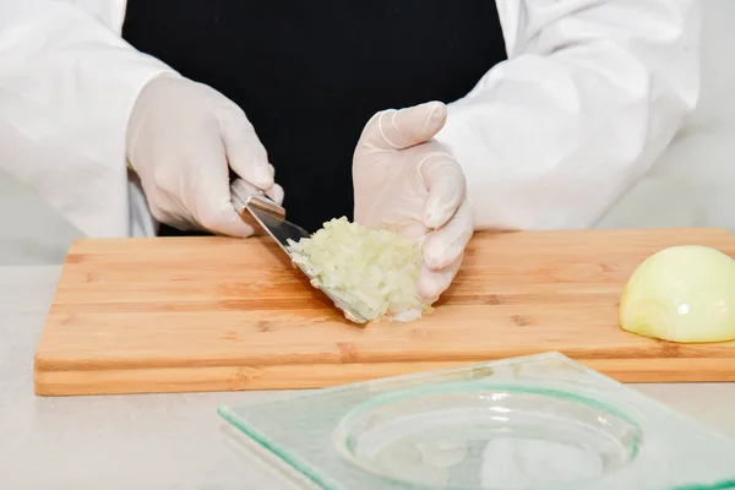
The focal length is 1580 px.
Q: How long is the chopped onion @ (364, 268) from one end to the other?
A: 3.9 inches
